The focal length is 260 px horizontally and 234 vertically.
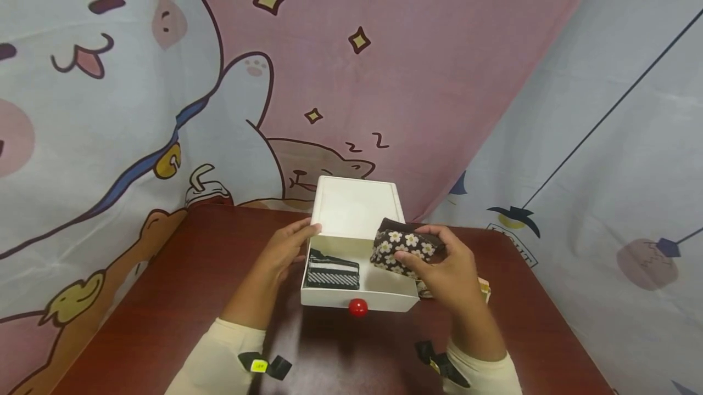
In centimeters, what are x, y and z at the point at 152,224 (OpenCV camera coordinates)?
(-41.4, 6.0, 55.7)

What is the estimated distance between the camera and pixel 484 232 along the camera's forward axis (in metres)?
0.855

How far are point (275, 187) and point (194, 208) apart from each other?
0.271m

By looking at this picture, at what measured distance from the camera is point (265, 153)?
661 mm

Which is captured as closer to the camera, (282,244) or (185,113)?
(282,244)

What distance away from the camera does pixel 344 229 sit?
1.576 feet

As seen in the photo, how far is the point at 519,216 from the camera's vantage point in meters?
0.790

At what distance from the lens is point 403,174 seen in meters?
0.694

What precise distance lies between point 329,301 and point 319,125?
416 millimetres

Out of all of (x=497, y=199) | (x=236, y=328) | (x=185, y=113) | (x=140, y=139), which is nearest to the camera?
(x=236, y=328)

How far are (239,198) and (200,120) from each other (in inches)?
10.77

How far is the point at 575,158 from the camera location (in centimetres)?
63.3

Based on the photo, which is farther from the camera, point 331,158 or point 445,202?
point 445,202

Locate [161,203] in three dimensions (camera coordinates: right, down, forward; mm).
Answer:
(-402, 11, 568)

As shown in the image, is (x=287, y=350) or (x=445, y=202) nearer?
(x=287, y=350)

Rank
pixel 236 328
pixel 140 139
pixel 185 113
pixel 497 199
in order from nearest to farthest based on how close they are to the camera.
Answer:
pixel 236 328 < pixel 140 139 < pixel 185 113 < pixel 497 199

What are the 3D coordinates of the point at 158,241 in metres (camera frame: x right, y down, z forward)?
(-0.439, 0.110, 0.609)

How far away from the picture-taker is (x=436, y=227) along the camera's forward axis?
0.385 m

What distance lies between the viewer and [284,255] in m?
0.411

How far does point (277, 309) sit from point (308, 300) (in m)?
0.189

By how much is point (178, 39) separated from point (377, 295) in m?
0.624

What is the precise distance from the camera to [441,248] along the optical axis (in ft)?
1.190

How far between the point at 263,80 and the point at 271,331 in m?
0.566
